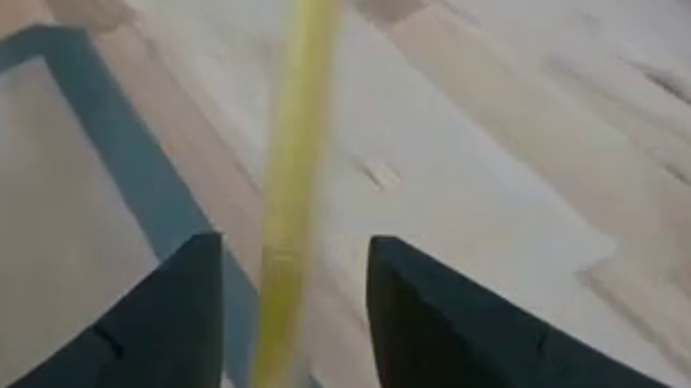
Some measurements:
Q: Estimate depth: the yellow handle at [317, 25]. I need it in mm. Roughly is fine. Reply in plain English.
A: 365 mm from the camera.
Q: Estimate depth: point [570, 377]. I need it in mm. Roughly is fine. Reply in plain English.
A: 70 mm from the camera.
Q: Estimate depth: point [369, 111]. I need it in mm. Roughly is fine. Reply in plain English.
A: 335 mm from the camera.
